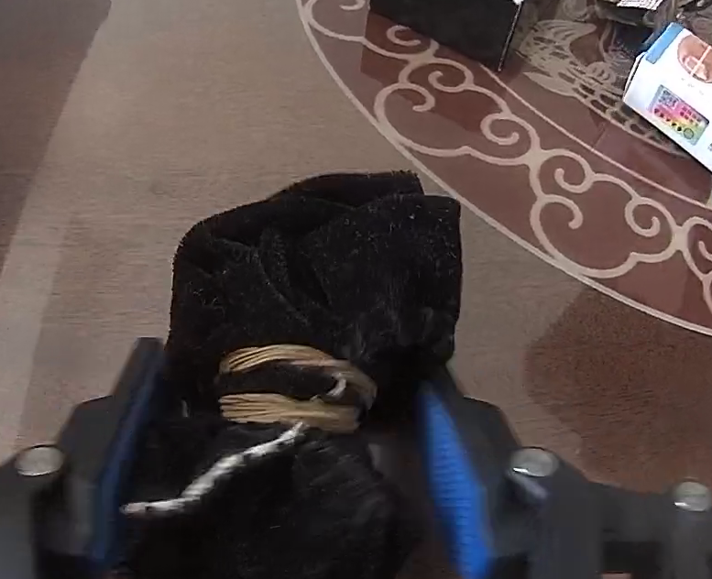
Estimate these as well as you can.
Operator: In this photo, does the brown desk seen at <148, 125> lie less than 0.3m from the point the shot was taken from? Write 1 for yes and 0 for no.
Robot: 1
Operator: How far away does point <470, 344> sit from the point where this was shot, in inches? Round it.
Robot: Close to 6in.
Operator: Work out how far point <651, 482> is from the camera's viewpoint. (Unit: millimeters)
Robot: Close to 129mm.
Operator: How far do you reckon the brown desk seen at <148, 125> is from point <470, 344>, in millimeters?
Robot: roughly 116mm
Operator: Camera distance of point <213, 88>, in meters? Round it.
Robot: That's 0.17m.
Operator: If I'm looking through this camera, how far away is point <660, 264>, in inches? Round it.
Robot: The depth is 6in.
